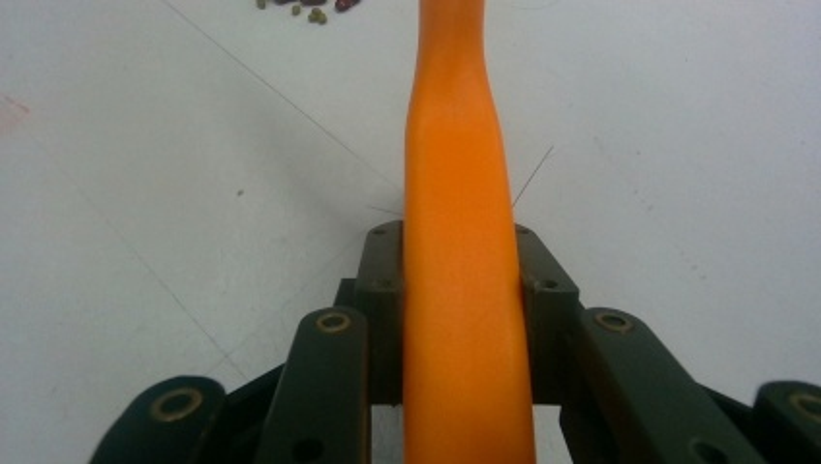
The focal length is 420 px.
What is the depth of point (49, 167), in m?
0.176
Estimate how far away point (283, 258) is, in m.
0.165
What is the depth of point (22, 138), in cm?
18.2
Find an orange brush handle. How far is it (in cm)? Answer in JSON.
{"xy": [469, 410], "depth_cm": 7.0}
